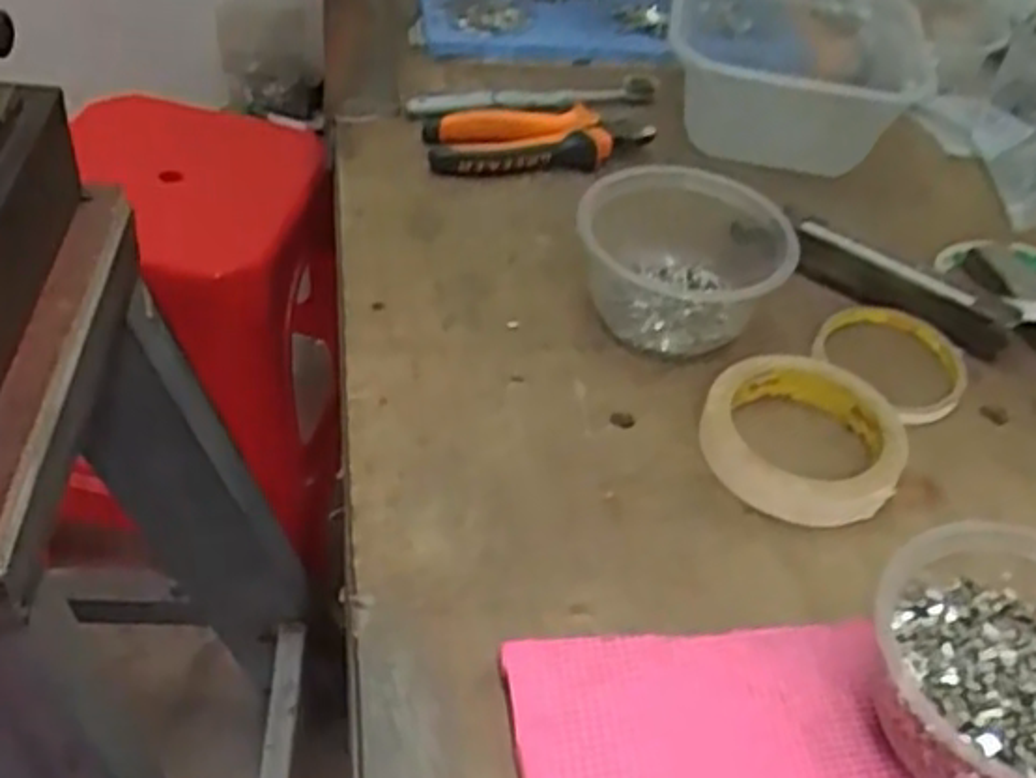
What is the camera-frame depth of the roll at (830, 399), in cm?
54.2
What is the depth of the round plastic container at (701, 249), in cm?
60.5
